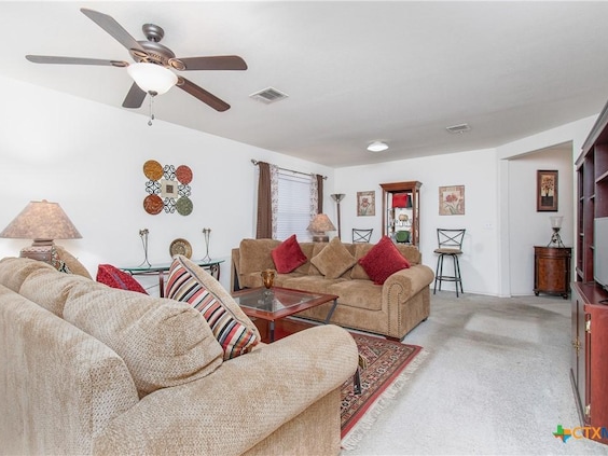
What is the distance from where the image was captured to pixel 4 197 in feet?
8.90

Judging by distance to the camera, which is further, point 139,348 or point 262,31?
point 262,31

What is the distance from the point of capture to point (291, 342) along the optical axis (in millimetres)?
1246

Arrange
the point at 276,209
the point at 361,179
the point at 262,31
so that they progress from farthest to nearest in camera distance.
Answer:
1. the point at 361,179
2. the point at 276,209
3. the point at 262,31

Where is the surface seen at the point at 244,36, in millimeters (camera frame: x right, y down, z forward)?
(-383, -1225, 2073)

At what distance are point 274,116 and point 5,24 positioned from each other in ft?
7.29

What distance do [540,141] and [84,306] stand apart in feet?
16.7

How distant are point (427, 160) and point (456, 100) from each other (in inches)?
104

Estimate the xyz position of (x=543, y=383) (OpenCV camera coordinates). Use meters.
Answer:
(1.67, 1.08, 2.30)

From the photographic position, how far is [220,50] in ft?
7.35

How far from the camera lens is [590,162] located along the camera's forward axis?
8.88ft

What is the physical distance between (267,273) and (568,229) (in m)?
4.92

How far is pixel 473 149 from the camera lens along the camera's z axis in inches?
203

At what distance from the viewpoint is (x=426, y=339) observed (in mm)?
3165

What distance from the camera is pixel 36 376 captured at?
3.16 feet

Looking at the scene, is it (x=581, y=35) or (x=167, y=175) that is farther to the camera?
(x=167, y=175)

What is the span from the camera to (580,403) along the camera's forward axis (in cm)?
193

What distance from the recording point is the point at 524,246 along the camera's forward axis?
5177 millimetres

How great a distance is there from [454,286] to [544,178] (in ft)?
7.14

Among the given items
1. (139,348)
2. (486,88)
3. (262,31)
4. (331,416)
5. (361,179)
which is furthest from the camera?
(361,179)

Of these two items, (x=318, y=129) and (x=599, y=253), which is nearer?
(x=599, y=253)

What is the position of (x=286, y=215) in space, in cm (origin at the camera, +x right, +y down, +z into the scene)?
(-31, -22, 563)

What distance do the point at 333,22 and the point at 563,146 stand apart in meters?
3.77
